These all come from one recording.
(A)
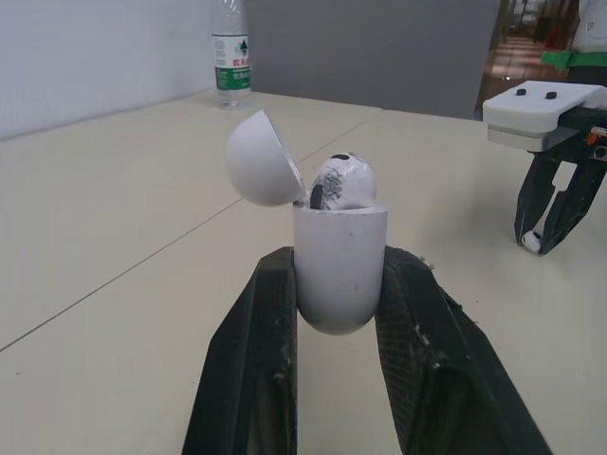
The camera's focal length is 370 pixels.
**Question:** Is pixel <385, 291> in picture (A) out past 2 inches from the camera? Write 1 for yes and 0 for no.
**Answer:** 1

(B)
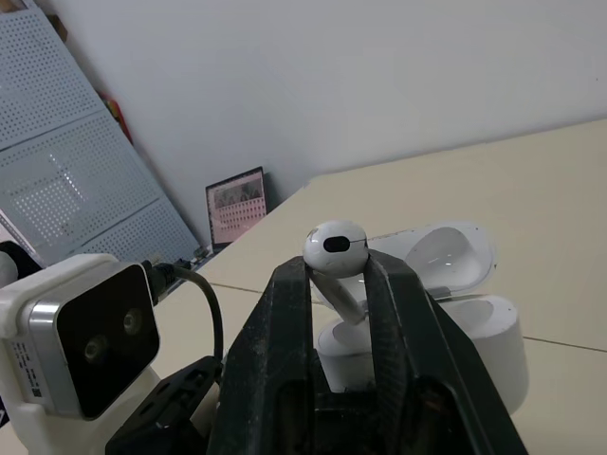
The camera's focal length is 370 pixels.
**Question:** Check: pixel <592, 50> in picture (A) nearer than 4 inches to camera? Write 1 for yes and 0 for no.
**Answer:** 0

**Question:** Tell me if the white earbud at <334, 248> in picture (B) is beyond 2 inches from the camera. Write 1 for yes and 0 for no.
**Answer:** 1

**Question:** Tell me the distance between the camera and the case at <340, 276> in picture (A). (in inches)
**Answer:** About 3.0 inches from the camera.

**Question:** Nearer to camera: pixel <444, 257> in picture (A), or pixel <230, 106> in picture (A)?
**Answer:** Pixel <444, 257> in picture (A), it seems.

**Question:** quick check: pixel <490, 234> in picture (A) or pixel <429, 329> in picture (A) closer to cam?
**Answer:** Pixel <429, 329> in picture (A) is closest.

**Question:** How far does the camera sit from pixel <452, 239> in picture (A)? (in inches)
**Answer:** Roughly 12.0 inches.

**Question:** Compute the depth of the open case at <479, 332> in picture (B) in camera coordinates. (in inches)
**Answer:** That's 3.4 inches.

